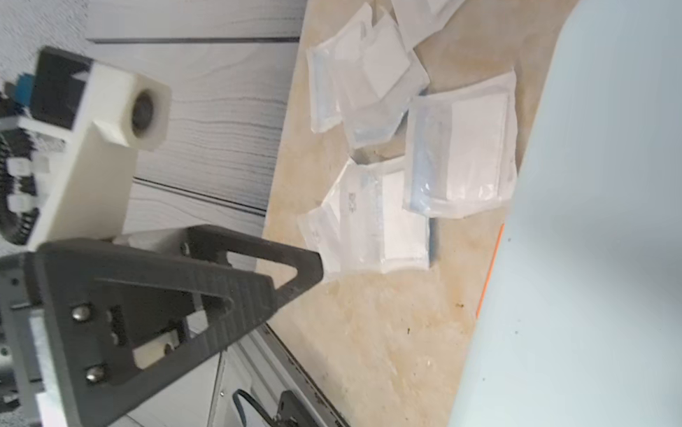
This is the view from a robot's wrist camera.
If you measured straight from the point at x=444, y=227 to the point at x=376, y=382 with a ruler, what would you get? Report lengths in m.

0.159 m

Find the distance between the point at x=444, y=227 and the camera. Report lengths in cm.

38.6 cm

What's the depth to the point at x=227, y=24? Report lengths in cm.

67.0 cm

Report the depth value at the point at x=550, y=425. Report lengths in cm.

14.4 cm

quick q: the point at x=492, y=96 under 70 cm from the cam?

yep

